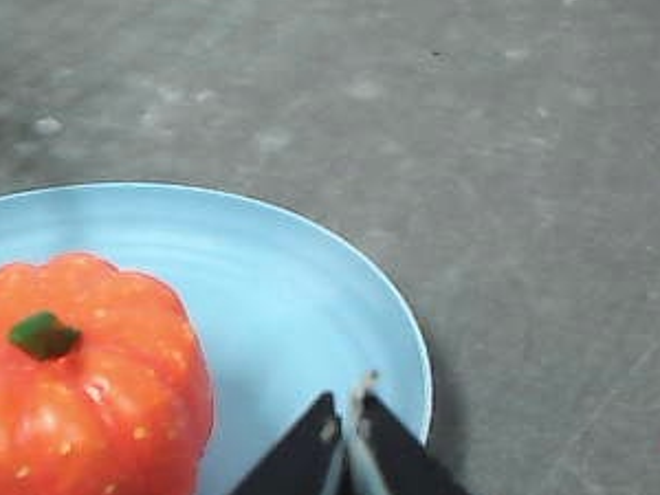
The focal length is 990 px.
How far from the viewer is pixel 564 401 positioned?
0.299 m

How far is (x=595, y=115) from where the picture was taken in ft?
1.462

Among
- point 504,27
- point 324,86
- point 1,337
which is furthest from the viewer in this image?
point 504,27

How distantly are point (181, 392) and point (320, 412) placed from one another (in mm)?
122

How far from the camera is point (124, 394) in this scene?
0.741ft

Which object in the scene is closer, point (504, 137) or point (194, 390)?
point (194, 390)

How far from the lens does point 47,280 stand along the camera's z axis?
254mm

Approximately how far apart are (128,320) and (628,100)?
29.8 centimetres

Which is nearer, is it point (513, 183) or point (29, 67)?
point (513, 183)

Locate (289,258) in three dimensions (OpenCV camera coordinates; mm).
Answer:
(-14, 4, 333)

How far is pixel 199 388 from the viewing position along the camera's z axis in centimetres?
24.6

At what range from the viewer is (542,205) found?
15.15 inches

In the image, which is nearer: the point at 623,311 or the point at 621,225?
the point at 623,311

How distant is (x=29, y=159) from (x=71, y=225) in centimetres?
8.3

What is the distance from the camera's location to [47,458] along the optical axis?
0.719 ft

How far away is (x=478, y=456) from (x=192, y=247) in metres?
0.124

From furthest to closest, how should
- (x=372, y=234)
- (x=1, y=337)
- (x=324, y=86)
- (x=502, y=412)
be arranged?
1. (x=324, y=86)
2. (x=372, y=234)
3. (x=502, y=412)
4. (x=1, y=337)

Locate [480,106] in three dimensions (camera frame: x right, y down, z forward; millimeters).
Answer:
(69, -65, 453)

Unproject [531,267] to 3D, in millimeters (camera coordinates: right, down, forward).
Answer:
(72, 7, 353)

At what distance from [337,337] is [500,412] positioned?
0.180 feet

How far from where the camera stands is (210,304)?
330 millimetres

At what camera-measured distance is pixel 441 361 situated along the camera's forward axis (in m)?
0.314

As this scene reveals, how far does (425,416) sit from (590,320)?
96 millimetres
